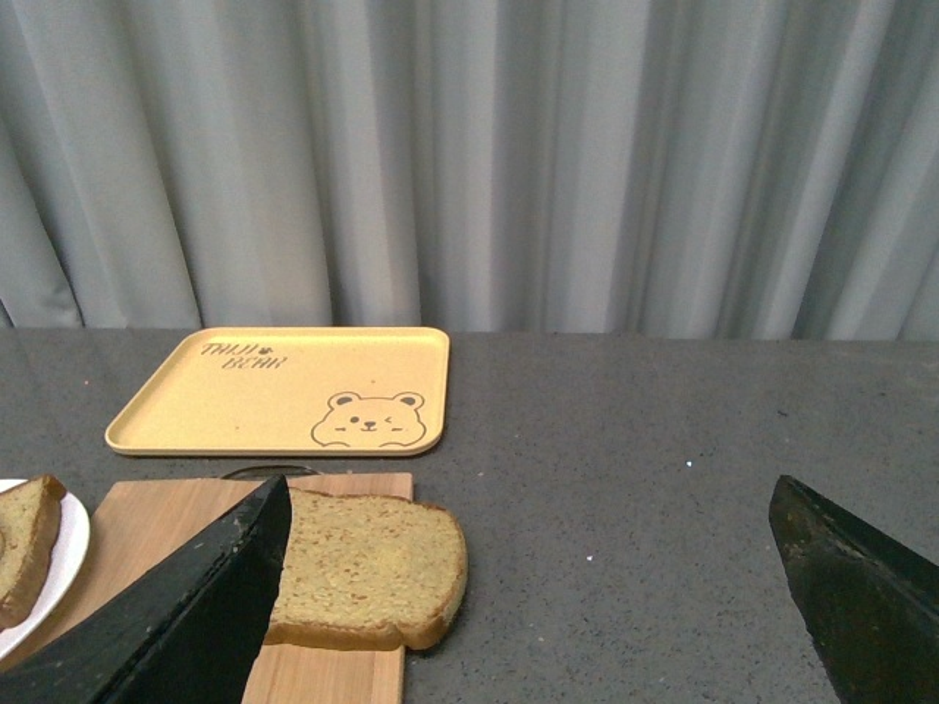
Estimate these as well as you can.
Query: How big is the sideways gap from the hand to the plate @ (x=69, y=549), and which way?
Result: 27.9 cm left
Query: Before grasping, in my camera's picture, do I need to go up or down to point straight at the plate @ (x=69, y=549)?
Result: down
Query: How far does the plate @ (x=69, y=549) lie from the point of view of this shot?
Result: 39.1 cm
